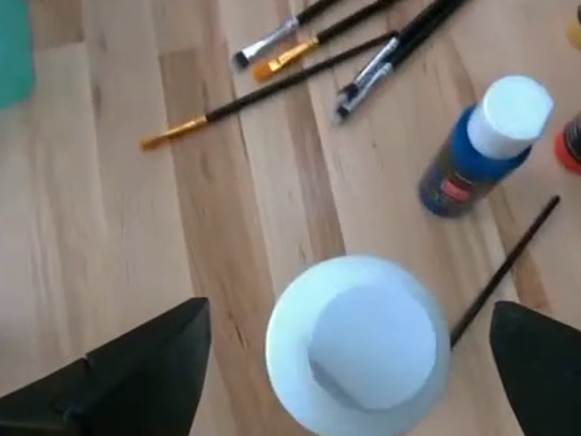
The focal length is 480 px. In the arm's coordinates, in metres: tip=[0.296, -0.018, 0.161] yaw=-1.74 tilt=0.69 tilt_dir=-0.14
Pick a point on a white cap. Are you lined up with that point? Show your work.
White cap: pixel (360, 346)
Spot straight below the gripper: (354, 332)
Gap right in the picture ≈ 0.002 m
Gap up in the picture ≈ -0.004 m
Picture right, in the arm's axes = (cos(yaw), sin(yaw)) = (cos(-1.74), sin(-1.74)) = (-0.168, -0.986)
Picture up, in the arm's axes = (-sin(yaw), cos(yaw)) = (0.986, -0.168)
Move = gap right × picture right + gap up × picture up = 0.002 × (-0.168, -0.986) + (-0.004) × (0.986, -0.168) = (-0.004, -0.001) m
New position = tip + move = (0.296, -0.018) + (-0.004, -0.001) = (0.292, -0.019) m
Distance to move = √((-0.004)² + (-0.001)²) = 0.004 m
Lined up (within 0.02 m)? 0.004 < 0.02, so yes
